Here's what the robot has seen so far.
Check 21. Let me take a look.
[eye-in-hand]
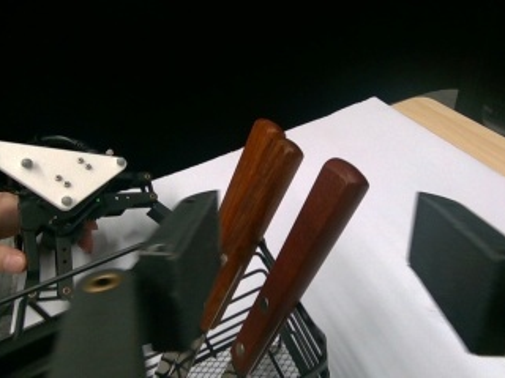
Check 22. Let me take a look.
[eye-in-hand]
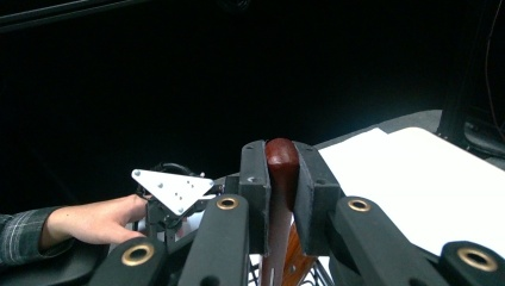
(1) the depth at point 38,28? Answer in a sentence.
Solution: The depth at point 38,28 is 748 millimetres.
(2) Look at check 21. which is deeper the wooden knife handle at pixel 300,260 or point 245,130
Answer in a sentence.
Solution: Of the wooden knife handle at pixel 300,260 and point 245,130, the one sitting further away is point 245,130.
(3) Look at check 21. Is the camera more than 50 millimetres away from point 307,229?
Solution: Yes.
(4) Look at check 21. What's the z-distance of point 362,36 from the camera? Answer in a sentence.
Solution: Point 362,36 appears at a camera distance of 1071 millimetres.
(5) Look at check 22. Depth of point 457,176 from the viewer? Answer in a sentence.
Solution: Relative to the camera, point 457,176 sits at a depth of 425 millimetres.
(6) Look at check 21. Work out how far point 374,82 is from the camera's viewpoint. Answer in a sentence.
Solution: The photo places point 374,82 at a depth of 1200 millimetres.
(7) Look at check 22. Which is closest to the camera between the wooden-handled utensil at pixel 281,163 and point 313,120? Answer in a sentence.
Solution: Between the wooden-handled utensil at pixel 281,163 and point 313,120, the one that comes first in depth is the wooden-handled utensil at pixel 281,163.
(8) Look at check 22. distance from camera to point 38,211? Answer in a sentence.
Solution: Point 38,211 has a depth from the camera of 354 millimetres.
